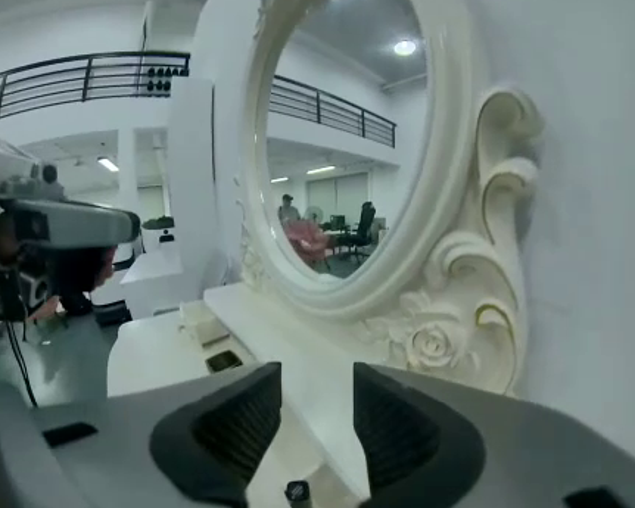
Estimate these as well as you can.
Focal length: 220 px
If I'm looking through this camera, how far away is pixel column 447, row 248?
From the lens, pixel column 447, row 248 is about 18.9 cm away.
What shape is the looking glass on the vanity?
Oval
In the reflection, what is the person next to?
The person is next to a pinkish-red chair or seat.
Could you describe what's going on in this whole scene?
A gripper with two dark, ridged fingertips is held over a white dressing table with an ornate carved frame. Around it is a bright, white-walled room with an upper level behind black railings. Part of another device and what looks like a hand appear at the left edge, and a person and office chairs show up in the reflection.
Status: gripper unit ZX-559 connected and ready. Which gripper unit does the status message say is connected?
ZX-559
How far away does pixel column 218, row 293 sit from the point where this was shot?
Pixel column 218, row 293 is at a depth of 61.4 cm.
which is deeper the spot at column 201, row 321 or pixel column 329, row 389
Comparing the spot at column 201, row 321 with pixel column 329, row 389, the object at greater depth is the spot at column 201, row 321.
